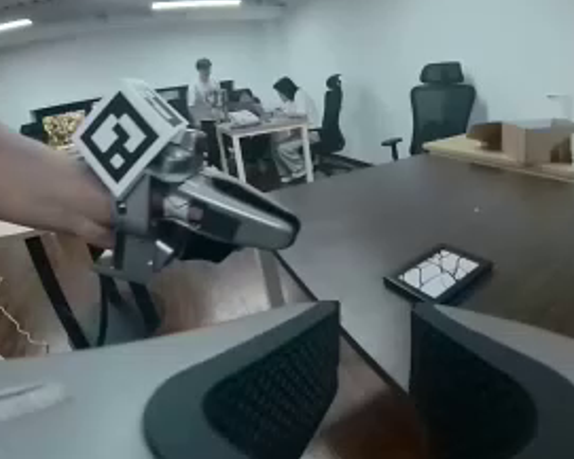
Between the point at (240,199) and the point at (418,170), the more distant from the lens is the point at (418,170).
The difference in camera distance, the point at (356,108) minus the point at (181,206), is 109.9 inches.
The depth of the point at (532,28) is 47.0 inches.
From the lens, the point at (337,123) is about 107.7 inches away.
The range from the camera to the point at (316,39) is 133.0 inches.
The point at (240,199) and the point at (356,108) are 120.6 inches apart.
